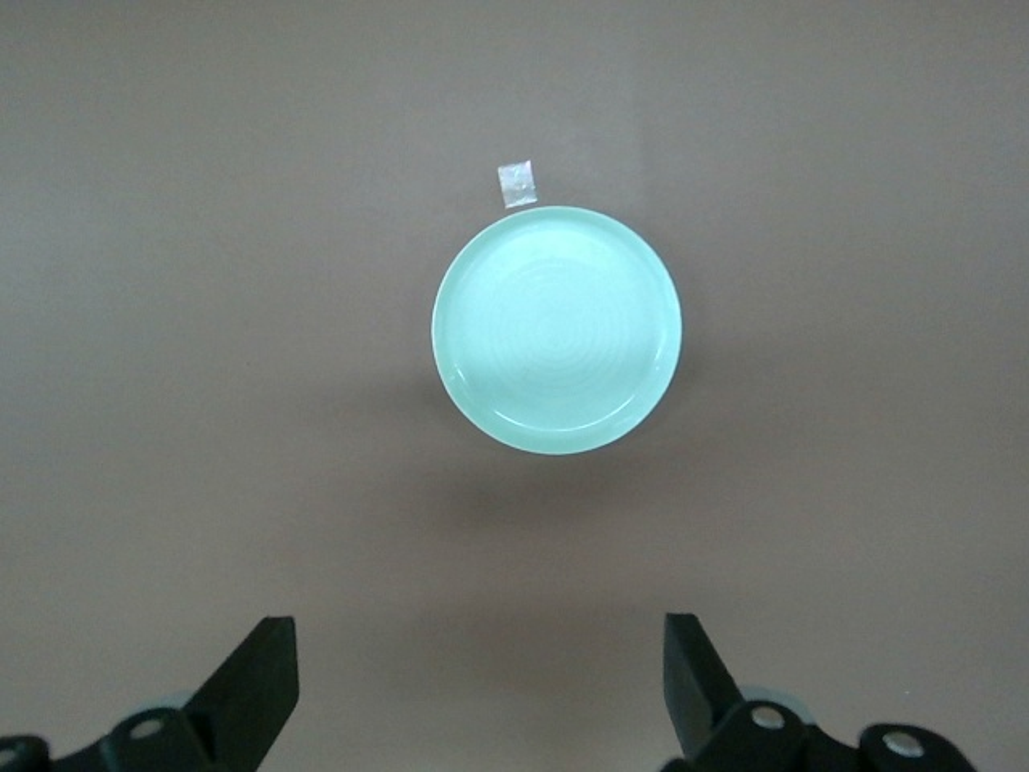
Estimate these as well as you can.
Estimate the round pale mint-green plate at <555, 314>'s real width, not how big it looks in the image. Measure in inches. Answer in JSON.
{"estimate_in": 7.2}

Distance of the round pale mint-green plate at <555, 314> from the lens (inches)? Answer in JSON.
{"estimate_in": 18.4}

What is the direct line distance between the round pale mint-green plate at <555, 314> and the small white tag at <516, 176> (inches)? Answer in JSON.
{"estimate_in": 4.1}

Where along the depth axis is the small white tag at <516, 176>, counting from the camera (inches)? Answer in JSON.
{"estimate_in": 17.7}

